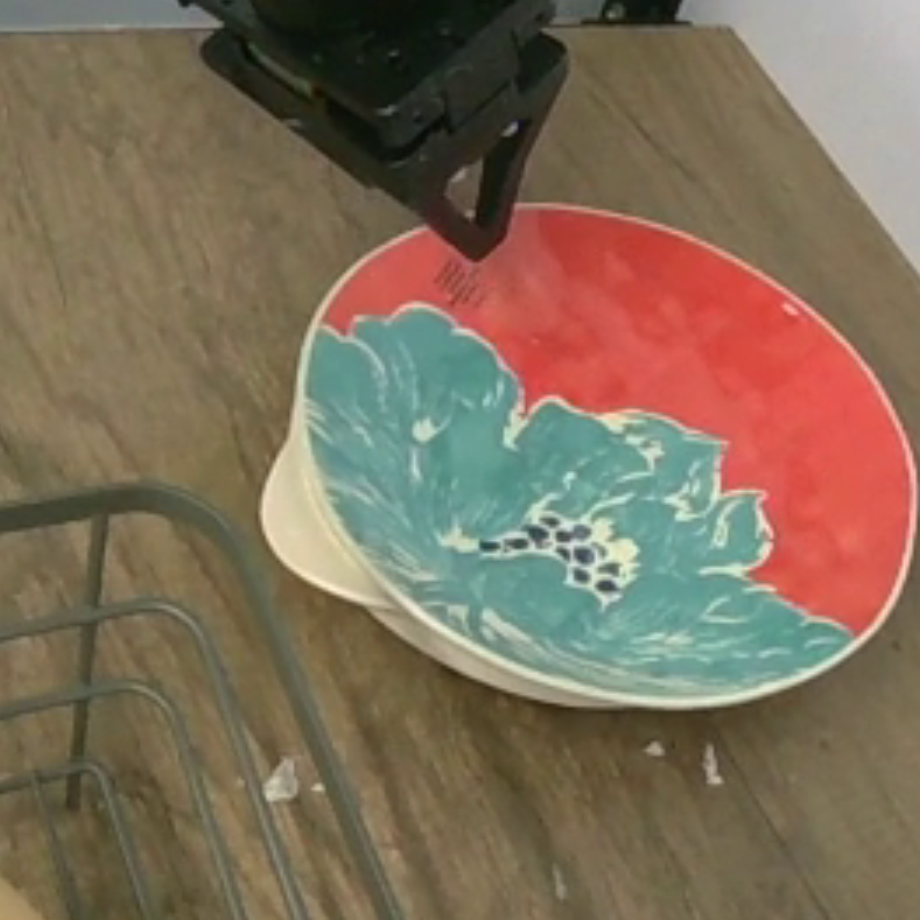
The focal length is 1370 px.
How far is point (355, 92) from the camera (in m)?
0.351
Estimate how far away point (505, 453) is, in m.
0.463
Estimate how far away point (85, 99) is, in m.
0.540
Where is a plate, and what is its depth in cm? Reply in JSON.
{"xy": [599, 446], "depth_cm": 47.5}
